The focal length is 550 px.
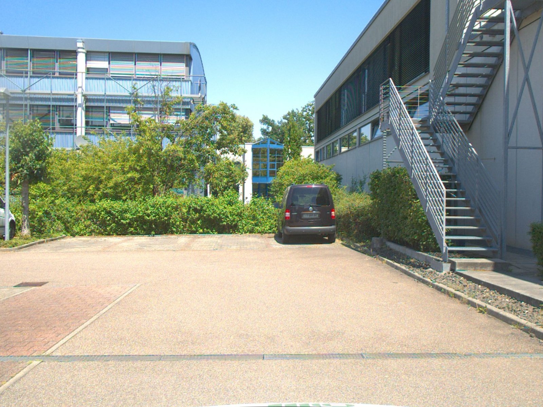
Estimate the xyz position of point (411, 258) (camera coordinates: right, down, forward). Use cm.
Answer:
(313, 118, 1222)

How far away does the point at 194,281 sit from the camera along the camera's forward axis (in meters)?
10.5

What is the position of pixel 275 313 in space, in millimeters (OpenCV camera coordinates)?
(50, 1427, 7469)

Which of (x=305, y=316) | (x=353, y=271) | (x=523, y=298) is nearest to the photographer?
(x=305, y=316)

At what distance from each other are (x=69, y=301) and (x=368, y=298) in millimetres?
4694

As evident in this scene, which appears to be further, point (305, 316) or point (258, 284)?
point (258, 284)

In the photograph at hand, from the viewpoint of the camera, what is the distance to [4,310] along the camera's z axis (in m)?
8.02

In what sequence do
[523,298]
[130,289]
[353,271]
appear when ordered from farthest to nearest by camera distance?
[353,271]
[130,289]
[523,298]

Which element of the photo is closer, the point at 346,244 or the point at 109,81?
the point at 346,244

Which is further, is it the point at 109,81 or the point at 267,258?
the point at 109,81

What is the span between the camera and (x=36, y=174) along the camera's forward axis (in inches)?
716

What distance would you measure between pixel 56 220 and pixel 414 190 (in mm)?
16557

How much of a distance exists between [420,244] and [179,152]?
10.9 m

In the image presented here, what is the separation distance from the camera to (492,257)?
10.3 metres

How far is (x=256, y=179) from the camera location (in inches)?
2737

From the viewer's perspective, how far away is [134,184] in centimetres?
2217

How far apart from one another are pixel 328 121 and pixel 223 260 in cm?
2833

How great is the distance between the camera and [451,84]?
16.1 m

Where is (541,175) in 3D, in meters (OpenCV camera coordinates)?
(5.62, -0.56, 11.30)

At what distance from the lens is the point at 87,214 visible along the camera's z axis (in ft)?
70.3

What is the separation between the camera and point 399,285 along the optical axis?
9.68m

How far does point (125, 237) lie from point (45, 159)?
13.7 ft

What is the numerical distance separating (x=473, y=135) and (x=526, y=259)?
473 cm
